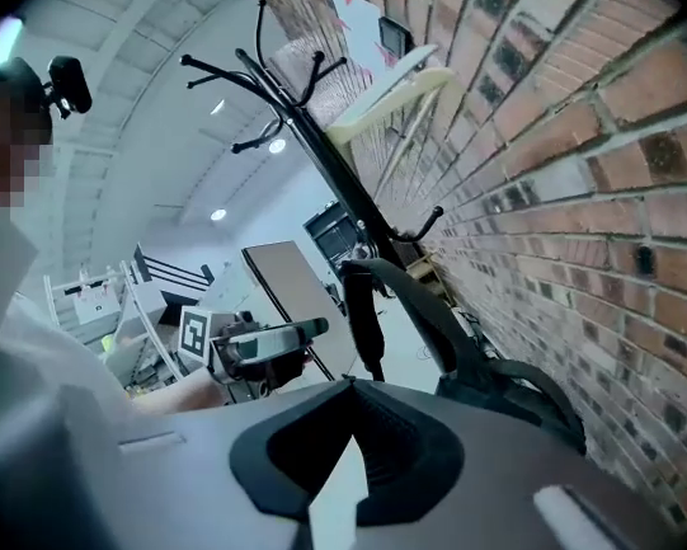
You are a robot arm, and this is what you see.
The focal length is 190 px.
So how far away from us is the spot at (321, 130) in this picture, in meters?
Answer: 0.321
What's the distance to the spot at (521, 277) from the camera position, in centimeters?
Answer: 41.3
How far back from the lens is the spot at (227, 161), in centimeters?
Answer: 474.5
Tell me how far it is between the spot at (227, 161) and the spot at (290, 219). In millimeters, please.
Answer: 2514
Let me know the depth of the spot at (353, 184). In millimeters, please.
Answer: 316
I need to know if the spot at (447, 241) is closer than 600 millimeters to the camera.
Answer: no
